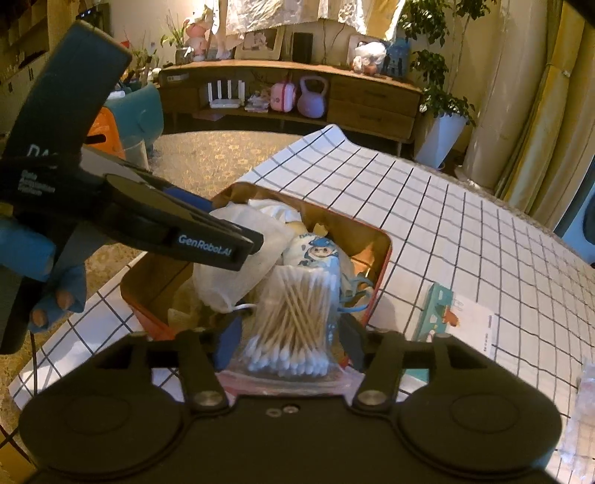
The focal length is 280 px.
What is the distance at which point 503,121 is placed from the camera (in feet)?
3.56

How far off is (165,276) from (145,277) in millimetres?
29

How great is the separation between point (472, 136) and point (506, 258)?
1495 millimetres

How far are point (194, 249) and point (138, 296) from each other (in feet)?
0.45

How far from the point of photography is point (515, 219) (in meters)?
0.42

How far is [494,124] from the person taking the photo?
1.14 metres

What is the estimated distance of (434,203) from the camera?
0.42m

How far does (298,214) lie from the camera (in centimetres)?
29.5

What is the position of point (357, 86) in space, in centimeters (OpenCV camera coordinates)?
(36.3, -93.0, 131.1)

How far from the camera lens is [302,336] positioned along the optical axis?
0.17 metres

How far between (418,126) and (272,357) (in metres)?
1.71

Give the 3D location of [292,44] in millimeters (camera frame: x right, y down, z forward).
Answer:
(0, -1363, 1429)

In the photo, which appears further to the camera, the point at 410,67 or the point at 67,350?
the point at 410,67

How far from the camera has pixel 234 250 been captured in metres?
0.14

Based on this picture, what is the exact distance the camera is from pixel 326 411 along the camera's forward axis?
0.05 m

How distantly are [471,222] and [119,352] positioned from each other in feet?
1.59

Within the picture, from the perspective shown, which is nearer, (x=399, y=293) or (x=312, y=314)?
(x=312, y=314)

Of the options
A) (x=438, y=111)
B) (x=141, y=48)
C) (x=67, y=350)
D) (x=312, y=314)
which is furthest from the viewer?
(x=141, y=48)

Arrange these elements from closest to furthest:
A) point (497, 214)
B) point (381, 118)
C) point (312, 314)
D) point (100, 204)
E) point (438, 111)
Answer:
point (100, 204)
point (312, 314)
point (497, 214)
point (438, 111)
point (381, 118)

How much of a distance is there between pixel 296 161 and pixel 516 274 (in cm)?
41.0

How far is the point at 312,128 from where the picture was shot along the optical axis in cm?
162.5

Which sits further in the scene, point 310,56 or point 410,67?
point 310,56

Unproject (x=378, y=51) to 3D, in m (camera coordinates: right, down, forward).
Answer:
(0.495, -1.157, 1.218)
